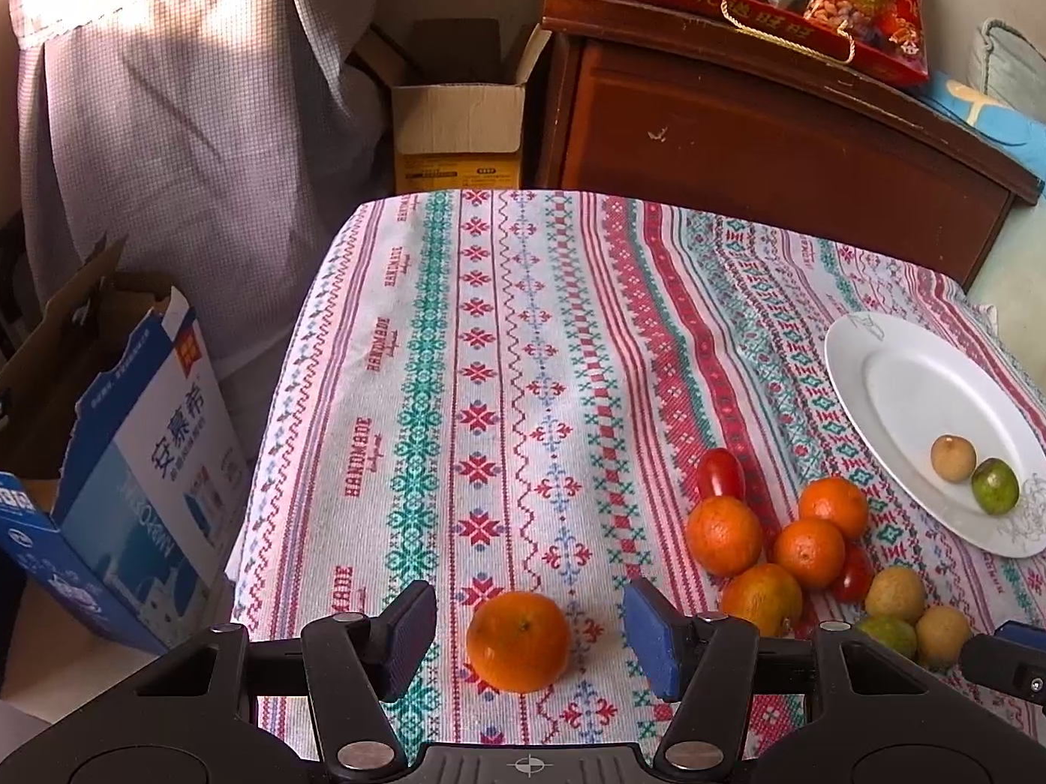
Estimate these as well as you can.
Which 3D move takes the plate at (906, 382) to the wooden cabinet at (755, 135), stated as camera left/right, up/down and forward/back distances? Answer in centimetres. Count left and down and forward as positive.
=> +7.9, -19.5, +4.0
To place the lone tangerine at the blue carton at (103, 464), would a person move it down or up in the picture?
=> up
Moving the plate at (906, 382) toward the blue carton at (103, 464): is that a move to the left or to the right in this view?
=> left
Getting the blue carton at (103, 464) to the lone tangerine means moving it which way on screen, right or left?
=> right
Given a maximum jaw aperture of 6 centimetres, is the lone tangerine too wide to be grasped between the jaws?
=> no
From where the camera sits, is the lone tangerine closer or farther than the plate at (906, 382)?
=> closer
